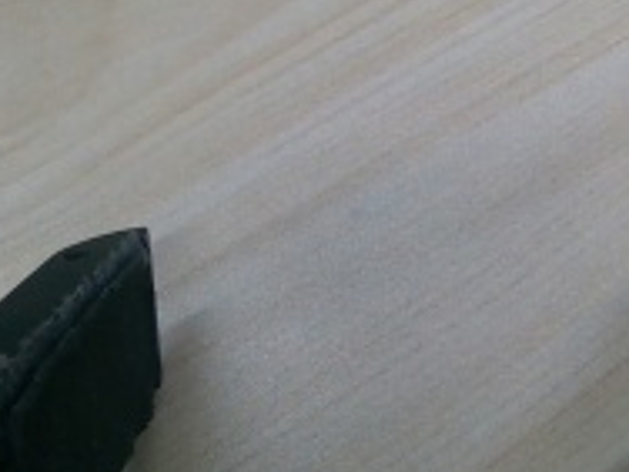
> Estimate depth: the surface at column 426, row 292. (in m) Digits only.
0.113
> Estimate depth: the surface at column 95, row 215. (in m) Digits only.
0.124
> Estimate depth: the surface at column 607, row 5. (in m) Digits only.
0.136
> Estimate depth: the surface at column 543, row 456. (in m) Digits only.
0.101
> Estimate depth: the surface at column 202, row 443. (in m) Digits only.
0.106
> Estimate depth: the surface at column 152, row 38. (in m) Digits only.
0.140
